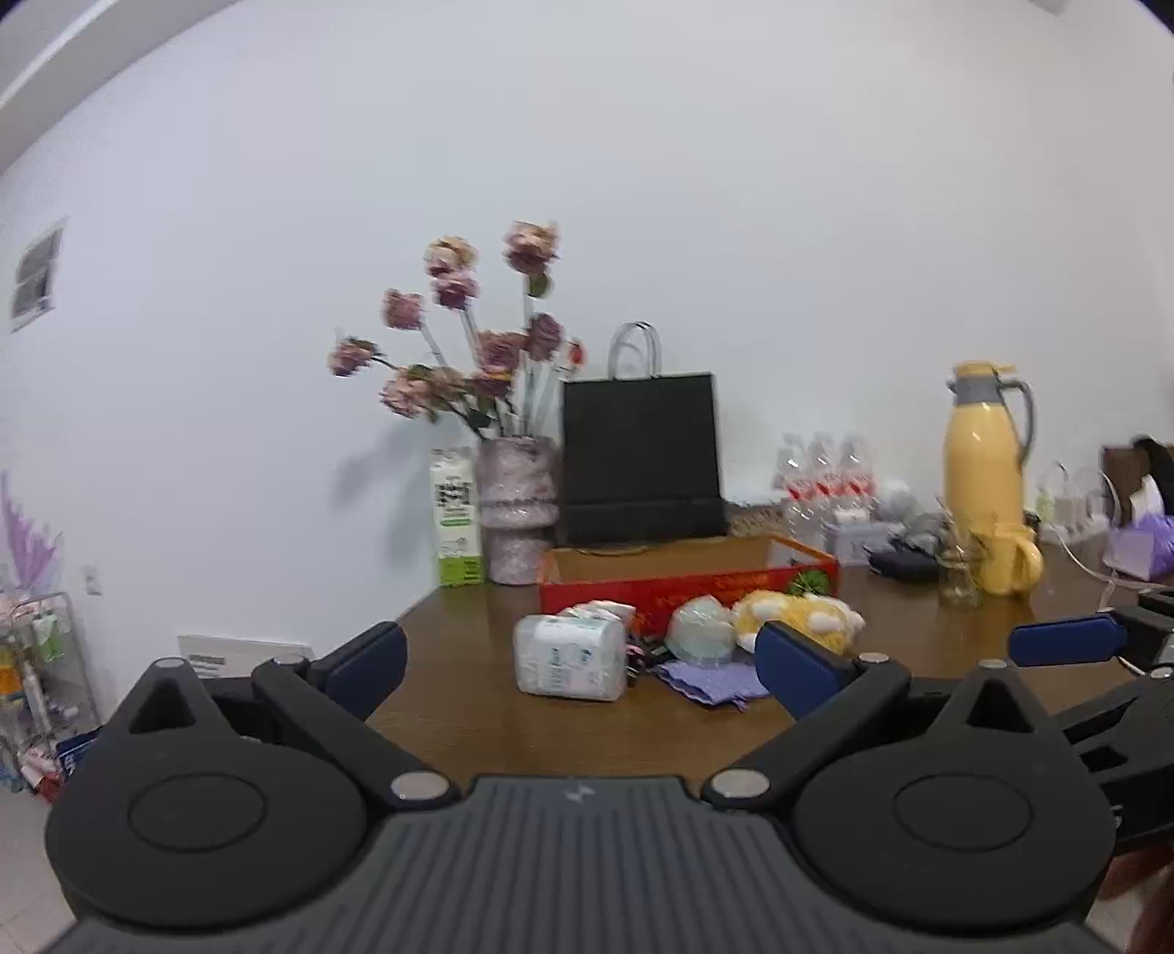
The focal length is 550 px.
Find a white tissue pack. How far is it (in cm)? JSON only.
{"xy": [571, 655], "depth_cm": 41.6}
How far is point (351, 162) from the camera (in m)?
0.96
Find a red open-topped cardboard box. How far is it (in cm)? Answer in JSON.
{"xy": [687, 584], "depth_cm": 54.9}
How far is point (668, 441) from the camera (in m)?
0.86
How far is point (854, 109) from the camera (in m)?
0.89
